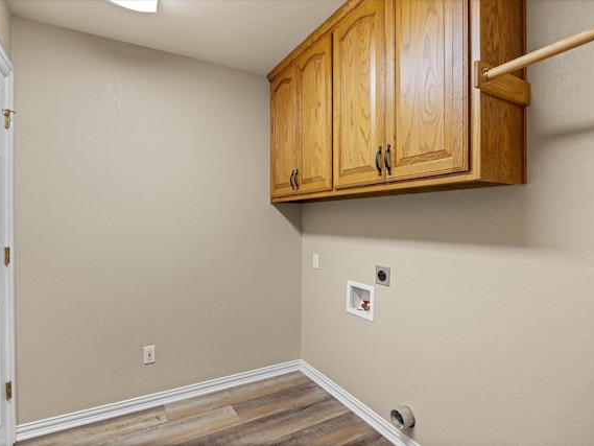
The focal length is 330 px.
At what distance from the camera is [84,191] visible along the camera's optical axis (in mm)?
2018

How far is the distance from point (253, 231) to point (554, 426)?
6.59 feet

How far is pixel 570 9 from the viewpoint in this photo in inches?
47.3

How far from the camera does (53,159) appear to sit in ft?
6.35

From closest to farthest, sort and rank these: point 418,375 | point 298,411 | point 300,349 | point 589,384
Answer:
1. point 589,384
2. point 418,375
3. point 298,411
4. point 300,349

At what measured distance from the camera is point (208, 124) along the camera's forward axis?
2412 mm

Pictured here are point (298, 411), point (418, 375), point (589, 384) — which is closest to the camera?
point (589, 384)

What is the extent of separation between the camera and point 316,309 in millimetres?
2628

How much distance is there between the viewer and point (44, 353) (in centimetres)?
193

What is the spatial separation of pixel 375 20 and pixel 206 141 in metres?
1.37

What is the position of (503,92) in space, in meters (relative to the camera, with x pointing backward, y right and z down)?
(-1.22, 0.76, -0.48)

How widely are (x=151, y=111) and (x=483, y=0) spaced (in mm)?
1946

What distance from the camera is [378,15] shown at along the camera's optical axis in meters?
1.60

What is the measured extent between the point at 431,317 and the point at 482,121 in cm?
99

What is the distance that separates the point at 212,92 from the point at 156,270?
135 cm

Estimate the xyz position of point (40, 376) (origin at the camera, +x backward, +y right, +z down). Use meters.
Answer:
(-1.92, -1.54, 0.92)

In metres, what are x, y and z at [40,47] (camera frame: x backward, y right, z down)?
(-1.89, -1.51, -1.03)

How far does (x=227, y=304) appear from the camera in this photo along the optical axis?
8.21 ft

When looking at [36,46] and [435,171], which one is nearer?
[435,171]

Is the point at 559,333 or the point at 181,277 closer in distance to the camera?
the point at 559,333

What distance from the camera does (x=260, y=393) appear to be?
2420mm

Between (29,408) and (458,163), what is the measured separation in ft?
8.63

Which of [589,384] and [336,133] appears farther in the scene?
[336,133]
